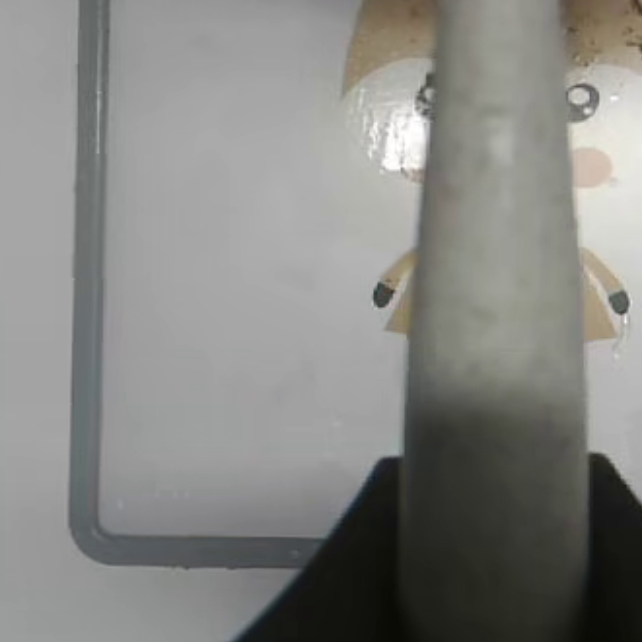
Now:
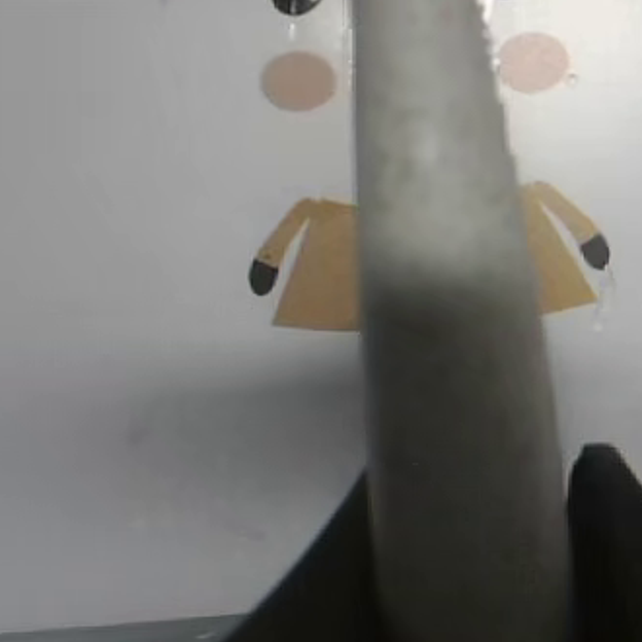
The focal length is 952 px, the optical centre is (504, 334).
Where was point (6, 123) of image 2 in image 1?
[222, 172]
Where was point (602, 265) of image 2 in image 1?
[623, 312]
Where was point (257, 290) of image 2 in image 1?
[378, 304]
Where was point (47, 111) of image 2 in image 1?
[251, 167]
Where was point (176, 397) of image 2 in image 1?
[310, 374]
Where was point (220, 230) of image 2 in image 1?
[358, 260]
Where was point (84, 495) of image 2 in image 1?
[235, 438]
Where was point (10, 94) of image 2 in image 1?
[228, 153]
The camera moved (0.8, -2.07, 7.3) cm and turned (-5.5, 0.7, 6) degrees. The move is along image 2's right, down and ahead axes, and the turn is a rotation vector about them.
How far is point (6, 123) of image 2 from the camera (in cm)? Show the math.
Same point in image 1: (222, 172)
Lens distortion: small
With the camera's turn undone = (222, 172) rotated by (5.5, -0.7, -6) degrees = (183, 108)
Disparity in x = 183 - 6 = 177 px
Pixels from centre = 183 - 504 = -321 px
Depth = (focal length × move right - pixels from centre × move ahead) / disparity = (952 × 0.8 - (-321) × 7.3) / 177 = (761.6 - (-2343.3)) / 177 = 3104.9 / 177 = 17.5 cm
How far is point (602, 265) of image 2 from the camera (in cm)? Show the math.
Same point in image 1: (623, 312)
Lens distortion: small
With the camera's turn undone = (623, 312) rotated by (5.5, -0.7, -6) degrees = (604, 209)
Disparity in y = 209 - 265 = -56 px
Pixels from centre = 209 - 334 = -125 px
Depth = (focal length × move down - pixels from centre × move ahead) / disparity = (952 × (-2.07) - (-125) × 7.3) / (-56) = (-1970.64 - (-912.5)) / (-56) = -1058.14 / (-56) = 18.9 cm
